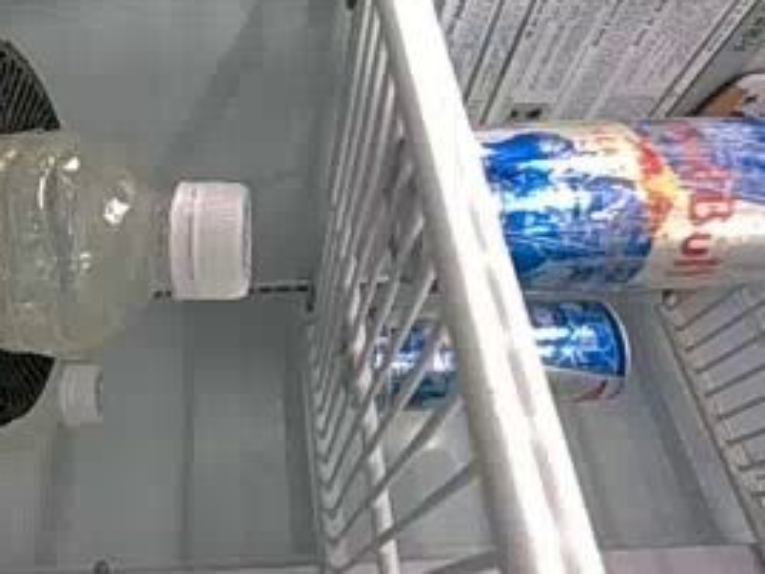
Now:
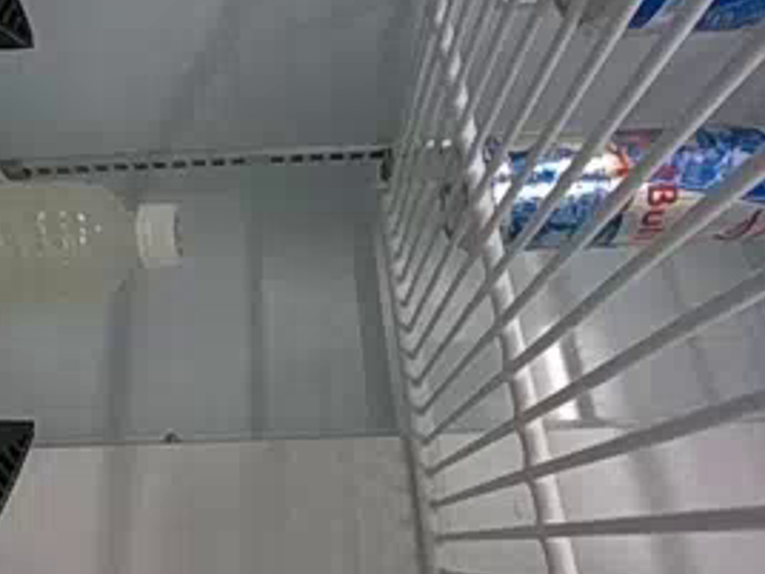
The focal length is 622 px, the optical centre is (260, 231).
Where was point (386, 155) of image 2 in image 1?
[309, 290]
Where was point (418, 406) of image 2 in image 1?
[331, 538]
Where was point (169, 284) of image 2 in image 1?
[107, 409]
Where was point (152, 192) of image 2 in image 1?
hidden
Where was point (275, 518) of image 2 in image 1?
out of view
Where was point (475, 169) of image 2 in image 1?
[357, 347]
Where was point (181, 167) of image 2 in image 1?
hidden
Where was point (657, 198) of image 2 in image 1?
hidden
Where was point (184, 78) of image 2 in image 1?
hidden
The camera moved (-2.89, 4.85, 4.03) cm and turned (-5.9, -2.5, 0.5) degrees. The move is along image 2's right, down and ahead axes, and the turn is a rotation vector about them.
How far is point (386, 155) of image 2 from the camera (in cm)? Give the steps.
Same point in image 1: (309, 290)
Lens distortion: small
Without the rotation = (309, 290) rotated by (5.9, 2.5, -0.5) degrees = (336, 225)
Shift in y = 225 - 155 = 70 px
Pixels from centre = 225 - 231 = -6 px
Depth = (focal length * move down - pixels from centre * move ahead) / shift = (622 * 4.85 - (-6) * 4.03) / 70 = (3016.7 - (-24.18)) / 70 = 3040.88 / 70 = 43.4 cm
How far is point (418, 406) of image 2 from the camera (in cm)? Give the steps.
Same point in image 1: (331, 538)
Lens distortion: small
Without the rotation = (331, 538) rotated by (5.9, 2.5, -0.5) degrees = (357, 463)
Shift in x = 357 - 418 = -61 px
Pixels from centre = 357 - 260 = 97 px
Depth = (focal length * move right - pixels from centre * move ahead) / shift = (622 * (-2.89) - 97 * 4.03) / (-61) = (-1797.58 - 390.91) / (-61) = -2188.49 / (-61) = 35.9 cm
